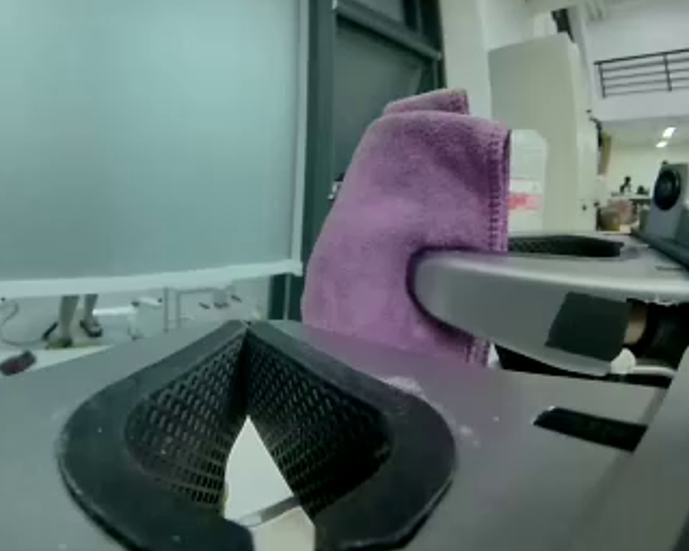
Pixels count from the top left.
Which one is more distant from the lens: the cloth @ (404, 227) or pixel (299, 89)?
pixel (299, 89)
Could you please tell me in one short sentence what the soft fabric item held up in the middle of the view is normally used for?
It is normally used for wiping or drying things.
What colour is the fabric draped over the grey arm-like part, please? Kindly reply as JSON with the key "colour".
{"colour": "purple"}
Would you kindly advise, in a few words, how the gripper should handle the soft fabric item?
Pinch it firmly and lift slowly.
